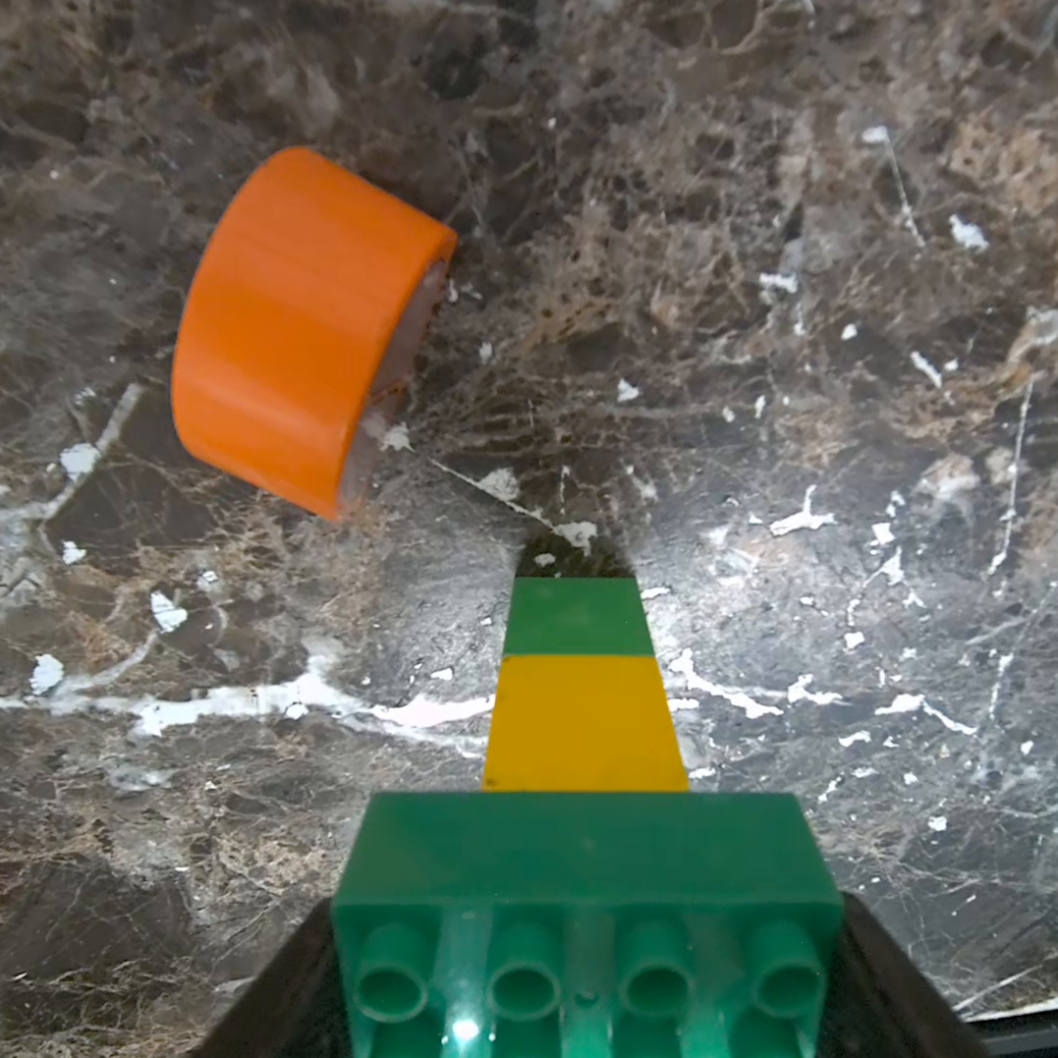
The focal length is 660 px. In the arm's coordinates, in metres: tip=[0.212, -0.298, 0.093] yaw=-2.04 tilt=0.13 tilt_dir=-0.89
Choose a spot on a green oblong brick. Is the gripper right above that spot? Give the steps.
Green oblong brick: pixel (584, 618)
Going straight down, the gripper lands at: (580, 934)
Offset right in the image ≈ 0.004 m
Offset up in the image ≈ 0.019 m
Image right, in the arm's axes = (cos(yaw), sin(yaw)) = (cos(-2.04), sin(-2.04)) = (-0.452, -0.892)
Image up, in the arm's axes = (-sin(yaw), cos(yaw)) = (0.892, -0.452)
Move = offset right × image right + offset up × image up = 0.004 × (-0.452, -0.892) + 0.019 × (0.892, -0.452) = (0.015, -0.012) m
Target = tip + move = (0.212, -0.298) + (0.015, -0.012) = (0.227, -0.310) m
Distance to move = √(0.015² + (-0.012)²) = 0.019 m
Lined up (within 0.02 m)? 0.019 < 0.02, so yes
